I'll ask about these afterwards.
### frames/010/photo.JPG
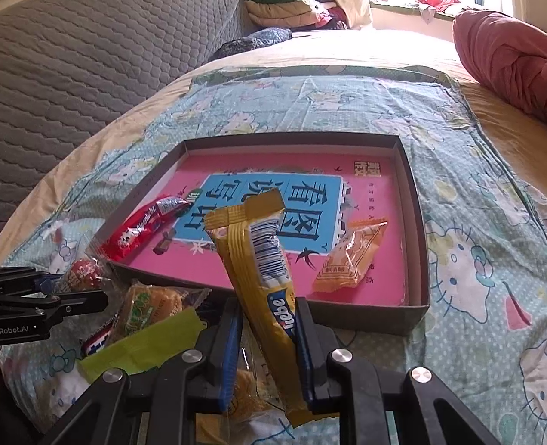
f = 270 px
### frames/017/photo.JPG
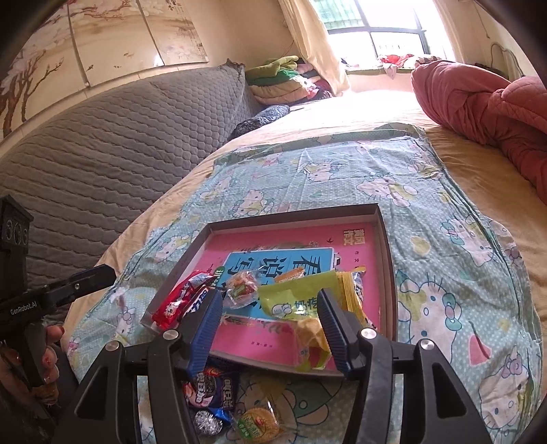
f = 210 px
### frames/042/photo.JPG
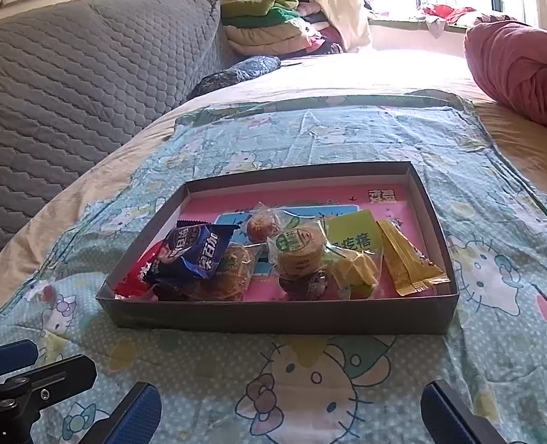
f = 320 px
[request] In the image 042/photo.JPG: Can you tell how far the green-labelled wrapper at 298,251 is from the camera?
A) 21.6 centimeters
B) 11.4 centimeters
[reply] A
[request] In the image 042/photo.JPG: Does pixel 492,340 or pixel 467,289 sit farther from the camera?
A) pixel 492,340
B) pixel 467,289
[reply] B
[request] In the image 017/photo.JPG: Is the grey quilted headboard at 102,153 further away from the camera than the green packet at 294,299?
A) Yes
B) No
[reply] A
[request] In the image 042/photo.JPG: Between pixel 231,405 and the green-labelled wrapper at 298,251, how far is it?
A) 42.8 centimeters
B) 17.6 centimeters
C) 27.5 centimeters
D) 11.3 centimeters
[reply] D
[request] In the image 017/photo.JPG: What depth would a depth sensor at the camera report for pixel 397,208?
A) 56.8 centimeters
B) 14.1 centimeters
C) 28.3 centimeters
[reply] C
